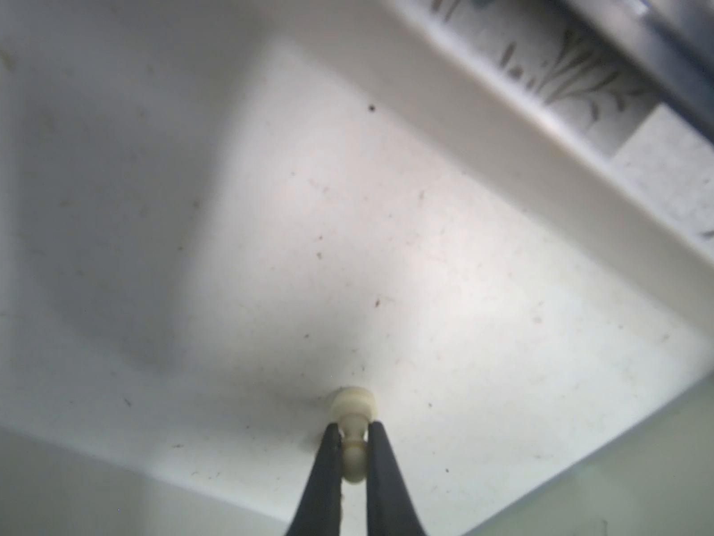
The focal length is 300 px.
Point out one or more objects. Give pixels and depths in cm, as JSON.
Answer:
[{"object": "white tray", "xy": [527, 153], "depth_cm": 7.0}, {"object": "cream-white pawn", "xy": [353, 403], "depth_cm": 9.8}]

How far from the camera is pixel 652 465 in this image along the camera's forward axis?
10.8 centimetres

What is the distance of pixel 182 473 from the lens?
13.1 cm

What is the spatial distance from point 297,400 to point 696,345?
127 millimetres

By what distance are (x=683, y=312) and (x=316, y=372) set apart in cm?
11.0

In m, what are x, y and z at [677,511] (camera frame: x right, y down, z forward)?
(0.105, 0.075, 0.100)

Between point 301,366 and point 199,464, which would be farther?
point 199,464

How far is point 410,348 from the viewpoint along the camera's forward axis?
94 mm

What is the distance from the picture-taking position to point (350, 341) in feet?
0.304

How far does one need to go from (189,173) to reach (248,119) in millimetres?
19

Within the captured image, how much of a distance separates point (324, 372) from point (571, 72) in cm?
9.6

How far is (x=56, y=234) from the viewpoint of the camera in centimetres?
7.9

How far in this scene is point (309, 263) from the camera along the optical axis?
81mm

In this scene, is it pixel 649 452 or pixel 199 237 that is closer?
pixel 199 237

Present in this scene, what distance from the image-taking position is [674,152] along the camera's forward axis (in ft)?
0.229

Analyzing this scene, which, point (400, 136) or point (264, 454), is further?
point (264, 454)

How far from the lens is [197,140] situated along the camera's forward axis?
0.222ft

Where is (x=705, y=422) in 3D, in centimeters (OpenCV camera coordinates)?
(11.5, 4.7, 10.0)
